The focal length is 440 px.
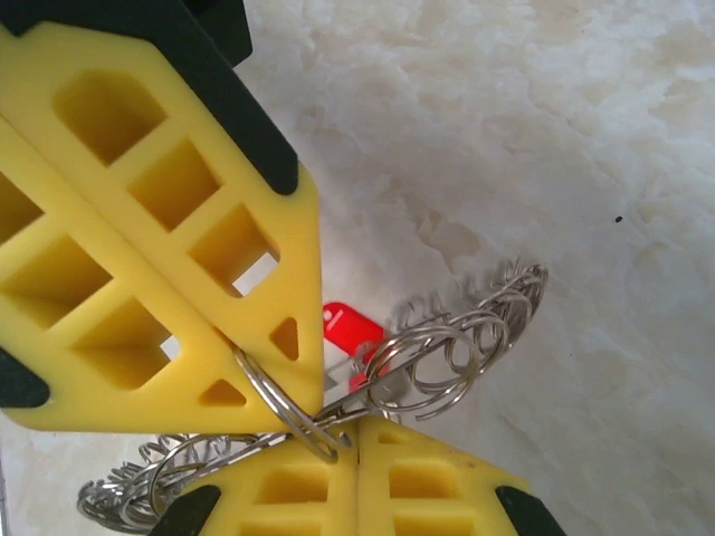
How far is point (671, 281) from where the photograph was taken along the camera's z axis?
0.224 metres

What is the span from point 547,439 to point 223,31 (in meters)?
0.203

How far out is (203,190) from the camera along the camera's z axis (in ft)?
0.225

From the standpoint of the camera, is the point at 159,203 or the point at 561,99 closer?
the point at 159,203

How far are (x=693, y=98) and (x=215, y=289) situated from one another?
0.336 metres

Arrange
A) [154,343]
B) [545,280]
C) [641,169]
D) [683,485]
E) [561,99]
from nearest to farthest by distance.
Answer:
[154,343] → [683,485] → [545,280] → [641,169] → [561,99]

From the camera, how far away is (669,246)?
23.3 centimetres

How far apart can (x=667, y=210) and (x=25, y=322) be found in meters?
0.288

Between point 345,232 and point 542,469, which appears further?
point 345,232

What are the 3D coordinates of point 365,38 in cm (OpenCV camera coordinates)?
(0.7, -19.2, 35.8)

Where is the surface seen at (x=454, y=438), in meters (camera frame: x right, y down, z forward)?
(0.045, 0.078, 0.206)

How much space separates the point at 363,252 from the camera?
0.262 metres

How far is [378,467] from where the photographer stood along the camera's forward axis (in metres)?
0.069

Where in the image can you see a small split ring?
(286,409)

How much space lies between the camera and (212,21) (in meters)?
0.101

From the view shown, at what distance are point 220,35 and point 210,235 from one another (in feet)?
0.231

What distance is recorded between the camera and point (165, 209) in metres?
0.065

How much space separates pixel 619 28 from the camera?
31.6 cm
